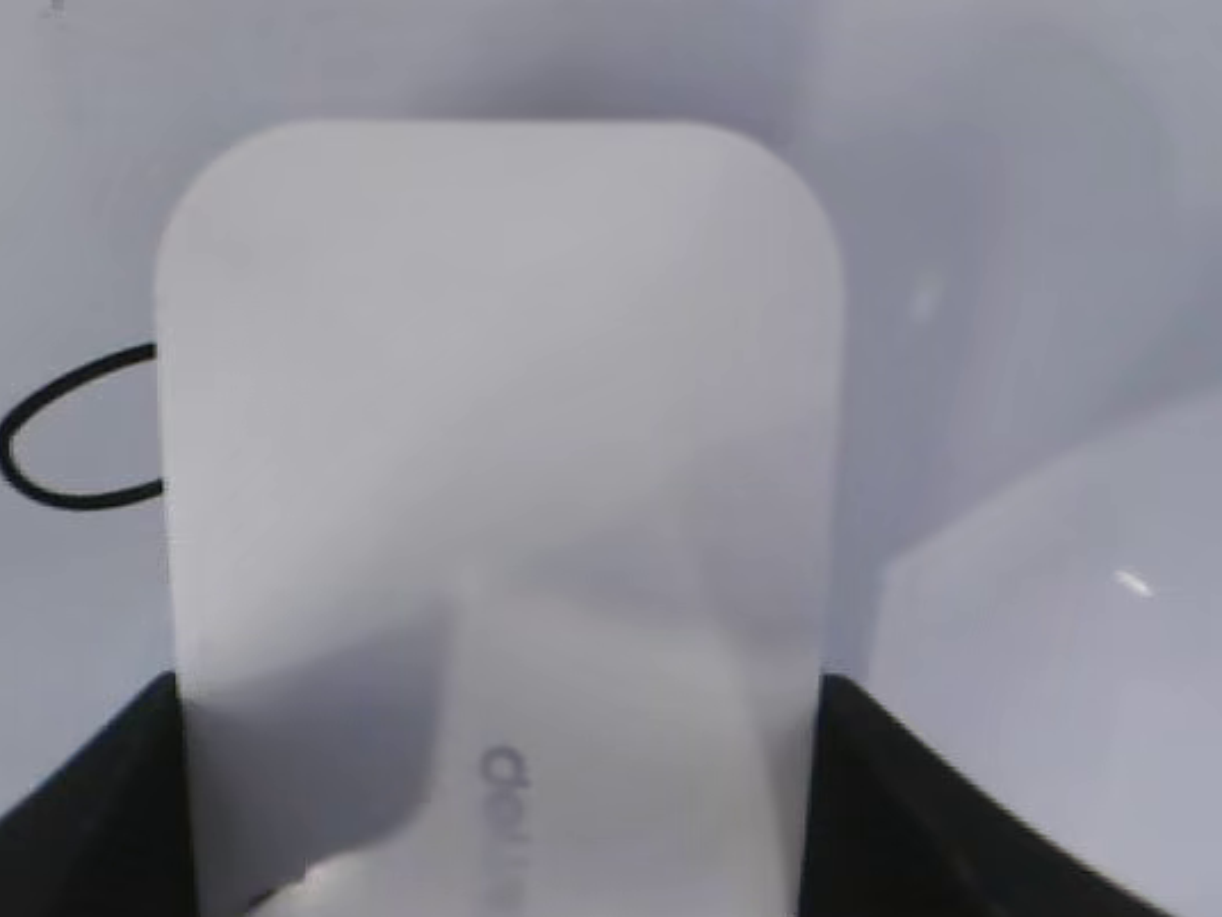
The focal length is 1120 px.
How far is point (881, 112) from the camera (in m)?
0.130
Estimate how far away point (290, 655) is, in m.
0.102
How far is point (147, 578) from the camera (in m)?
0.152
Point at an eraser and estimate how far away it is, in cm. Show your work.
Location: (493, 505)
Edges: (174, 607), (824, 607)
Size in the image = 824 - 174 = 650 px
True size ≈ 5.9 cm
Distance from the camera = focal length · true size / size in the image = 1120 · 5.9 / 650 = 10.2 cm
